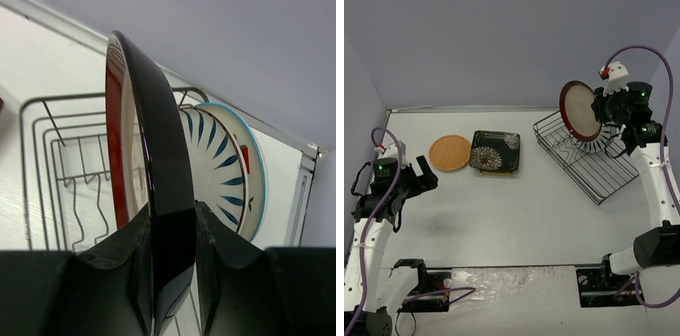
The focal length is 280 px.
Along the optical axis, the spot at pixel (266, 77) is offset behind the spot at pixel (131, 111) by 24 centimeters.
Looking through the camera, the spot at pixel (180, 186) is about 12 centimeters away.
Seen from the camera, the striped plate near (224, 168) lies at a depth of 31 centimeters.
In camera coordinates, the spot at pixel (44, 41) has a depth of 48 centimeters.
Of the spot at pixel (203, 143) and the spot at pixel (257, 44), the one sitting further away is the spot at pixel (257, 44).
